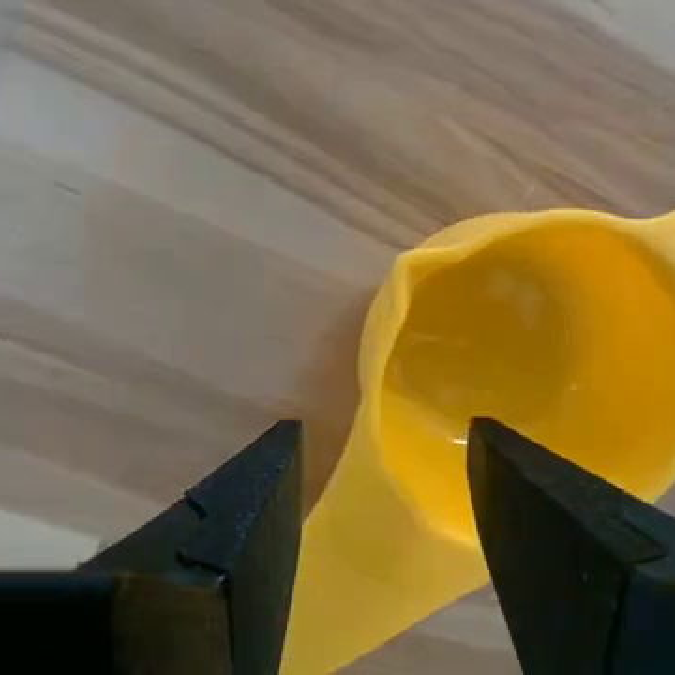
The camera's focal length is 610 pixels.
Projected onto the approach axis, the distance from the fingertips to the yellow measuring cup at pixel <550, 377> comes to 2 inches.
